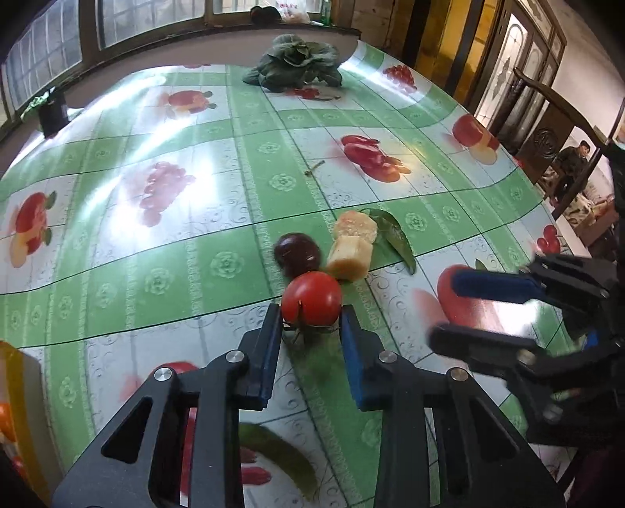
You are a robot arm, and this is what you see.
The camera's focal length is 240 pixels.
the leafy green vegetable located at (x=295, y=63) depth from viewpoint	30.7 cm
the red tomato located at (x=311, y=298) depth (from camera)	11.0 cm
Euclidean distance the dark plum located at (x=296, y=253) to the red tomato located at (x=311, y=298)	3.5 cm
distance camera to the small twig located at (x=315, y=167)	21.6 cm
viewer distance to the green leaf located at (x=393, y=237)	17.3 cm
